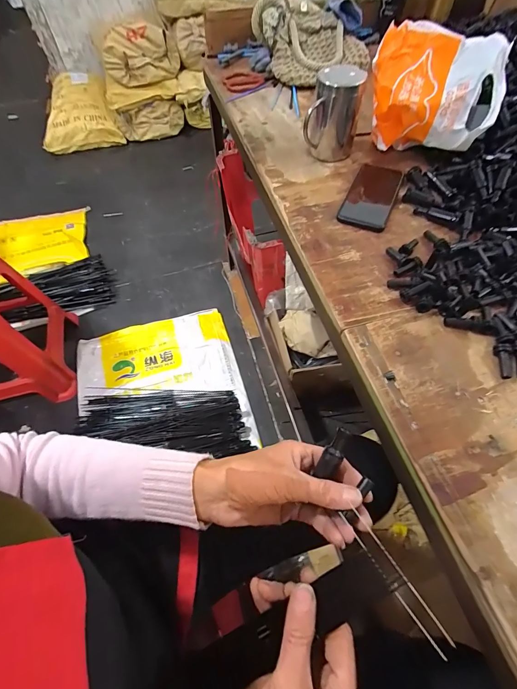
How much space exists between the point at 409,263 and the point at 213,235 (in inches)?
48.99

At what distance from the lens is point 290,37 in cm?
73.1

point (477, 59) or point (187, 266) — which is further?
point (187, 266)

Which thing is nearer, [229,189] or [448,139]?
[448,139]

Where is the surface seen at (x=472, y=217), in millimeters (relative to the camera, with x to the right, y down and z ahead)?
(313, -186, 475)

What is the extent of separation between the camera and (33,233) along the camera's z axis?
1512 millimetres

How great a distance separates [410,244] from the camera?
1.520 feet

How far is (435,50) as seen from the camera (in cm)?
49.6

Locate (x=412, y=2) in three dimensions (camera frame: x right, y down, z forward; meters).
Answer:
(0.404, -0.898, 0.845)

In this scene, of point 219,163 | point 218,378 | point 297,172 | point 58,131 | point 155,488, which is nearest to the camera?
point 155,488

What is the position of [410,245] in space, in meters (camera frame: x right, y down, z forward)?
(0.216, -0.141, 0.461)

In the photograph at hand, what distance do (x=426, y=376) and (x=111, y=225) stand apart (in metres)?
1.598

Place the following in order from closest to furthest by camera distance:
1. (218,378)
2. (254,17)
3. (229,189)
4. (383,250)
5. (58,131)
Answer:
1. (383,250)
2. (254,17)
3. (229,189)
4. (218,378)
5. (58,131)

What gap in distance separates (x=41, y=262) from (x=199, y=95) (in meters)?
1.236

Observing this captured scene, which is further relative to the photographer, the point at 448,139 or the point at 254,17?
the point at 254,17

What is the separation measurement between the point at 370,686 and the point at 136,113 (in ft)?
7.664

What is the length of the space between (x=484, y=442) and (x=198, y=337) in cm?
102.9

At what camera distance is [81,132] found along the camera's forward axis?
5.704 ft

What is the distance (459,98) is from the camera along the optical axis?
477 mm

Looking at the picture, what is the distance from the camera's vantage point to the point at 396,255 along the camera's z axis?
0.445 metres

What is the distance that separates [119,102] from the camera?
174.1 centimetres

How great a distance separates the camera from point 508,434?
1.087 feet

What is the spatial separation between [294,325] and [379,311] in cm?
54.7
